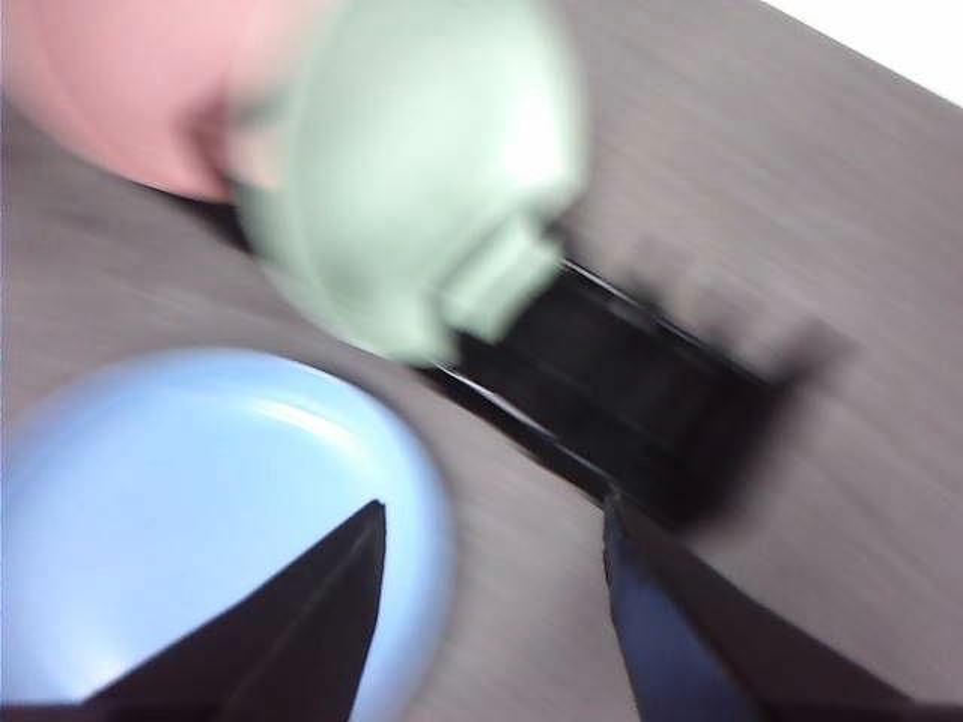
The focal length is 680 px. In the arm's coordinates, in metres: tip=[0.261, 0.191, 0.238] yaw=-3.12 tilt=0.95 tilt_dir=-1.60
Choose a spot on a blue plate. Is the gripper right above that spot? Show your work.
Blue plate: at (209, 513)
Going straight down, the gripper lands at: (447, 688)
Gap right in the image: about -0.117 m
Gap up in the image: about 0.071 m
Image right, in the arm's axes = (cos(yaw), sin(yaw)) = (cos(-3.12), sin(-3.12)) = (-1.000, -0.022)
Image up, in the arm's axes = (-sin(yaw), cos(yaw)) = (0.022, -1.000)
Move = gap right * image right + gap up * image up = -0.117 * (-1.000, -0.022) + 0.071 * (0.022, -1.000) = (0.119, -0.068) m
Goal = tip + move = (0.261, 0.191) + (0.119, -0.068) = (0.380, 0.123) m
Distance to move = sqrt(0.119^2 + (-0.068)^2) = 0.137 m
Lined up (within 0.02 m)? 0.137 >= 0.02, so no
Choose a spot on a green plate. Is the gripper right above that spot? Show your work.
Green plate: at (405, 181)
Going straight down, the gripper lands at: (447, 688)
Gap right in the image: about -0.037 m
Gap up in the image: about 0.224 m
Image right, in the arm's axes = (cos(yaw), sin(yaw)) = (cos(-3.12), sin(-3.12)) = (-1.000, -0.022)
Image up, in the arm's axes = (-sin(yaw), cos(yaw)) = (0.022, -1.000)
Move = gap right * image right + gap up * image up = -0.037 * (-1.000, -0.022) + 0.224 * (0.022, -1.000) = (0.042, -0.223) m
Goal = tip + move = (0.261, 0.191) + (0.042, -0.223) = (0.303, -0.032) m
Distance to move = sqrt(0.042^2 + (-0.223)^2) = 0.227 m
Lined up (within 0.02 m)? 0.227 >= 0.02, so no
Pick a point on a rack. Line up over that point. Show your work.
Rack: at (634, 391)
Going straight down, the gripper lands at: (447, 688)
Gap right in the image: about 0.091 m
Gap up in the image: about 0.143 m
Image right, in the arm's axes = (cos(yaw), sin(yaw)) = (cos(-3.12), sin(-3.12)) = (-1.000, -0.022)
Image up, in the arm's axes = (-sin(yaw), cos(yaw)) = (0.022, -1.000)
Move = gap right * image right + gap up * image up = 0.091 * (-1.000, -0.022) + 0.143 * (0.022, -1.000) = (-0.088, -0.145) m
Goal = tip + move = (0.261, 0.191) + (-0.088, -0.145) = (0.173, 0.046) m
Distance to move = sqrt((-0.088)^2 + (-0.145)^2) = 0.170 m
Lined up to begin with (within 0.02 m)? 0.170 >= 0.02, so no
